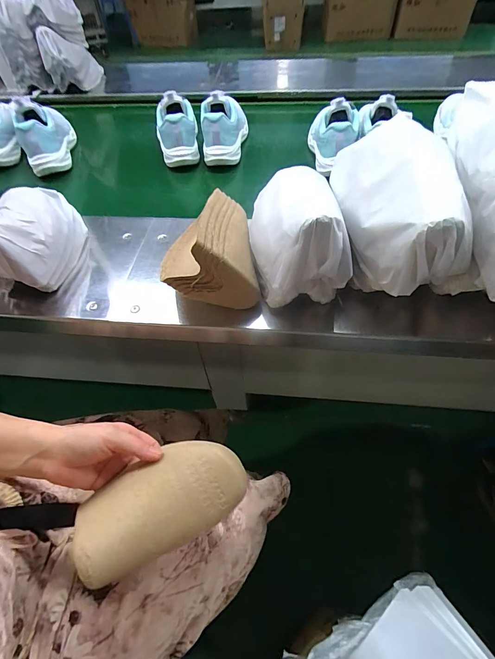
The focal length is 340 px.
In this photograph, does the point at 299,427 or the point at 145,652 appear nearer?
the point at 145,652

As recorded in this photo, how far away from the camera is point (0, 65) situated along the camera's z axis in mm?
986

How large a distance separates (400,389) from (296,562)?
572mm

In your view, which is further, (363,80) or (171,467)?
(363,80)

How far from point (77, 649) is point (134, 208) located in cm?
73.1

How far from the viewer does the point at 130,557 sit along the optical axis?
308mm

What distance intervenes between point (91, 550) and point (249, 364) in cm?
56.6

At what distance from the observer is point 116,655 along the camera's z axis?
1.181 ft

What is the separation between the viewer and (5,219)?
450 millimetres

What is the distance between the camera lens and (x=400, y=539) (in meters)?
0.92

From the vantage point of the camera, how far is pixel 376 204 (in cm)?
37.1

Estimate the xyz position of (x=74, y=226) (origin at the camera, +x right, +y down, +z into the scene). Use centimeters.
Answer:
(-28.0, -16.8, 55.1)

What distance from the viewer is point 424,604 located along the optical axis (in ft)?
1.52

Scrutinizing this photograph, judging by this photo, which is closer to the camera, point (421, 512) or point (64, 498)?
point (64, 498)

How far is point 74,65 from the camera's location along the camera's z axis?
3.058ft

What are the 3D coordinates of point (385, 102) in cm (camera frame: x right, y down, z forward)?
(26.2, -43.0, 64.3)

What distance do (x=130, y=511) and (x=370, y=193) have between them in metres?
0.42

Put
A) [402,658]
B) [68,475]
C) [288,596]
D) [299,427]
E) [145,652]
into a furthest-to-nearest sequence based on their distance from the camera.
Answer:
[299,427] > [288,596] > [402,658] > [145,652] > [68,475]

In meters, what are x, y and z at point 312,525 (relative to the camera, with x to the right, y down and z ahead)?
(0.188, 0.570, 0.989)

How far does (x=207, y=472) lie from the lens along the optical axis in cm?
36.5

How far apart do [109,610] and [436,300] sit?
54.7 cm

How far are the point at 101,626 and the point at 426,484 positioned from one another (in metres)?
0.90

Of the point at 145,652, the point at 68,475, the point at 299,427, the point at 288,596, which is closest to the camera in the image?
the point at 68,475
